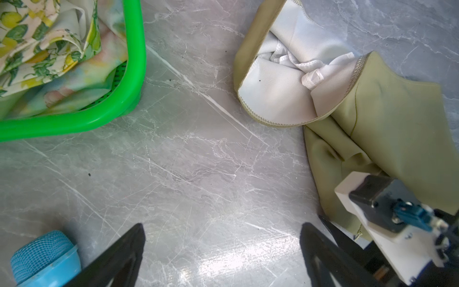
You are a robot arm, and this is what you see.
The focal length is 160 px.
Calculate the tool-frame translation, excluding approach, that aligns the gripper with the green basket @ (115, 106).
Left: 9.5 centimeters and up: 5.0 centimeters

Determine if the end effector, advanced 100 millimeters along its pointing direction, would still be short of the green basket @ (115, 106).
No

